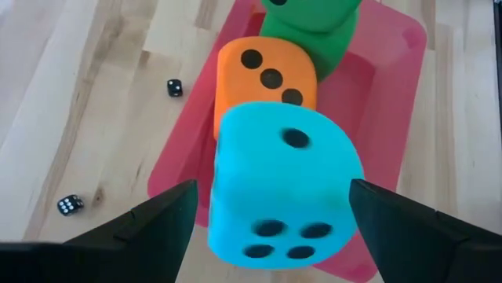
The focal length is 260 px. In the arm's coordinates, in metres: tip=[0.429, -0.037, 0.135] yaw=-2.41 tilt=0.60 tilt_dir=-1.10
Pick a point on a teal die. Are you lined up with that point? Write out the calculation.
Teal die: at (288, 163)
Where the gripper would land if it went straight down: (270, 189)
Offset right in the picture ≈ 0.010 m
Offset up in the picture ≈ 0.013 m
Picture right, in the arm's axes = (cos(yaw), sin(yaw)) = (cos(-2.41), sin(-2.41)) = (-0.744, -0.668)
Picture up, in the arm's axes = (-sin(yaw), cos(yaw)) = (0.668, -0.744)
Move = offset right · picture right + offset up · picture up = 0.010 · (-0.744, -0.668) + 0.013 · (0.668, -0.744) = (0.001, -0.016) m
New position = tip + move = (0.429, -0.037) + (0.001, -0.016) = (0.430, -0.053) m
Length of the move = √(0.001² + (-0.016)²) = 0.016 m
Lined up (within 0.02 m)? 0.016 < 0.02, so yes
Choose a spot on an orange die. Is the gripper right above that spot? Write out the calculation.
Orange die: at (265, 66)
Where the gripper would land if it went straight down: (270, 189)
Offset right in the picture ≈ 0.010 m
Offset up in the picture ≈ 0.095 m
Picture right, in the arm's axes = (cos(yaw), sin(yaw)) = (cos(-2.41), sin(-2.41)) = (-0.744, -0.668)
Picture up, in the arm's axes = (-sin(yaw), cos(yaw)) = (0.668, -0.744)
Move = offset right · picture right + offset up · picture up = 0.010 · (-0.744, -0.668) + 0.095 · (0.668, -0.744) = (0.056, -0.077) m
New position = tip + move = (0.429, -0.037) + (0.056, -0.077) = (0.485, -0.114) m
Length of the move = √(0.056² + (-0.077)²) = 0.095 m
Lined up (within 0.02 m)? 0.095 ≥ 0.02, so no
